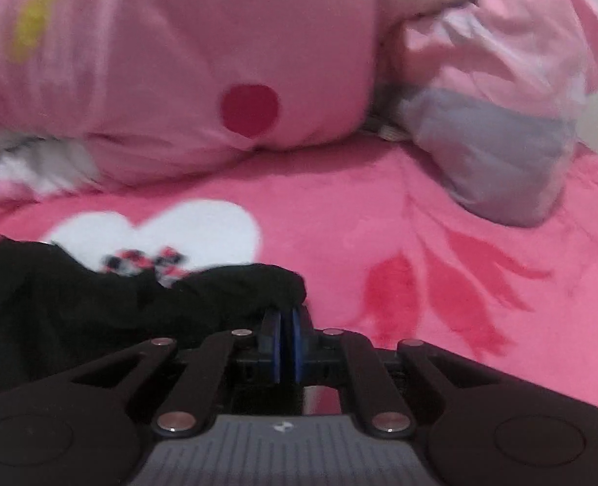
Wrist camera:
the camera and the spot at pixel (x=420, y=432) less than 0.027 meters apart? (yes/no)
no
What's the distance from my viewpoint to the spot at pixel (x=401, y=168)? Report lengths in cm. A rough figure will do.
29 centimeters
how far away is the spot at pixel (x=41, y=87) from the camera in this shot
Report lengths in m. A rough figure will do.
0.20 meters
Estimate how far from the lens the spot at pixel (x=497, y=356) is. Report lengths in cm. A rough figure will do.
17 centimeters
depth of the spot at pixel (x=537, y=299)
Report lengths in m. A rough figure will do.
0.19 meters
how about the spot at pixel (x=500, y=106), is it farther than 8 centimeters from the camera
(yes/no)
yes
